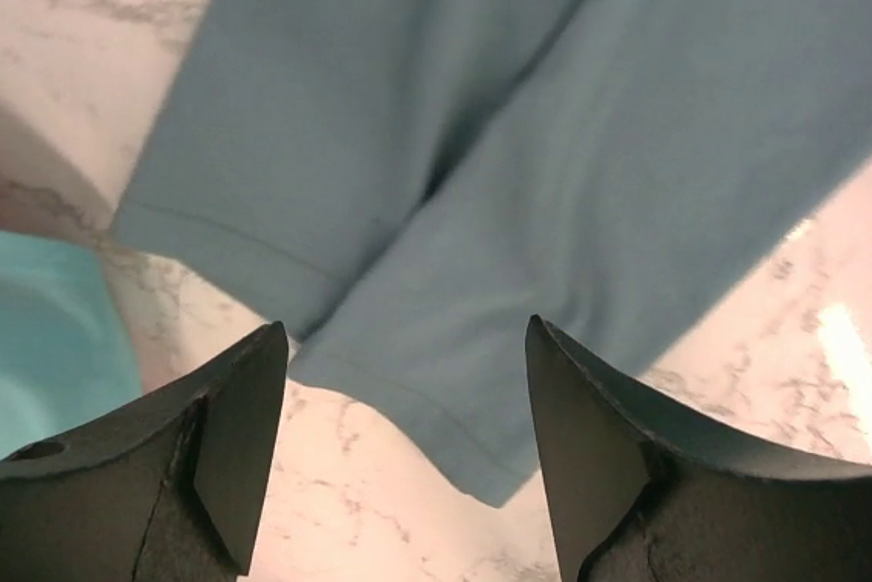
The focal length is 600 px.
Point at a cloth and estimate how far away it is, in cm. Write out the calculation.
Position in the image: (464, 111)
Opposite edges: (126, 195), (825, 195)
Size in pixels = 825 − 126 = 699 px
Physical size ≈ 28.7 cm
Depth = focal length × physical size ÷ size in pixels = 600 × 28.7 ÷ 699 = 24.6 cm
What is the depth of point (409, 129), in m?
0.24
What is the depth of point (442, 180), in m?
0.25
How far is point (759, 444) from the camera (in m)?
0.08
